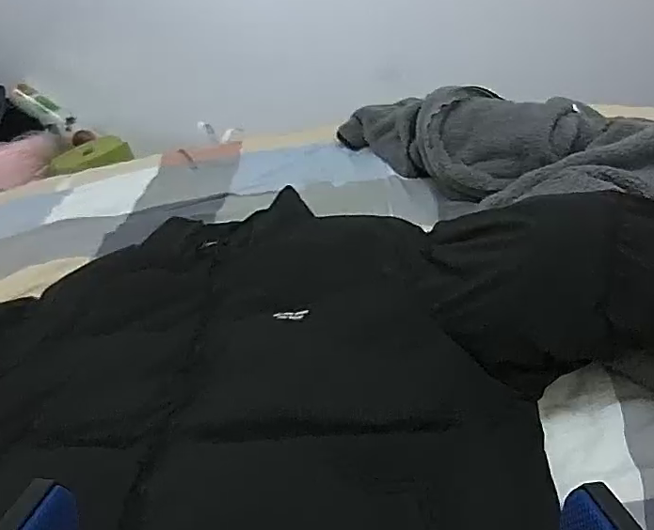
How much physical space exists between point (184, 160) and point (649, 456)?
0.909 metres

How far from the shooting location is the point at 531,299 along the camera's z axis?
0.414m

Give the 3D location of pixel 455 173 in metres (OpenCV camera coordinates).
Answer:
(0.159, -0.115, 0.700)

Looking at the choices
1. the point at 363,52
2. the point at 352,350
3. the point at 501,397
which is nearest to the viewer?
the point at 501,397

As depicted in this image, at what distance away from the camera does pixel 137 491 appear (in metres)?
0.366

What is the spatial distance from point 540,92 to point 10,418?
73.61 inches

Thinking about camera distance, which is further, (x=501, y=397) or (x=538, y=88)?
(x=538, y=88)

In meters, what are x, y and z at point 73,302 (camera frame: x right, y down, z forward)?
(-0.284, 0.038, 0.605)

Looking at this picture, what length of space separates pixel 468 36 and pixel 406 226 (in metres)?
1.443

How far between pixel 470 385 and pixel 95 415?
0.303 meters

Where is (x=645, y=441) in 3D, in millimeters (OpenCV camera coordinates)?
(241, 128, 374)

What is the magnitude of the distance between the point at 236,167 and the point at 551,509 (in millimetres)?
781

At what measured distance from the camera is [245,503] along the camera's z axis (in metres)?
0.342

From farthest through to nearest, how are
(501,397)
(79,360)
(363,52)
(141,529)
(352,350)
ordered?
(363,52)
(79,360)
(352,350)
(501,397)
(141,529)

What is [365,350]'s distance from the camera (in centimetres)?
45.4

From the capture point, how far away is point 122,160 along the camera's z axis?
5.783 feet

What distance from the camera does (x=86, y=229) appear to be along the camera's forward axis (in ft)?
2.828

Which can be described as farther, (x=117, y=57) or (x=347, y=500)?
(x=117, y=57)

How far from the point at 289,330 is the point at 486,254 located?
0.180m

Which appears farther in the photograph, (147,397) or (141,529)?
(147,397)

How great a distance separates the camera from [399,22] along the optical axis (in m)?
1.750

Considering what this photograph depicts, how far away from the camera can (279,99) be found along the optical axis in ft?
6.239

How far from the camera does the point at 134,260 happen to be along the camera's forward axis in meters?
0.648
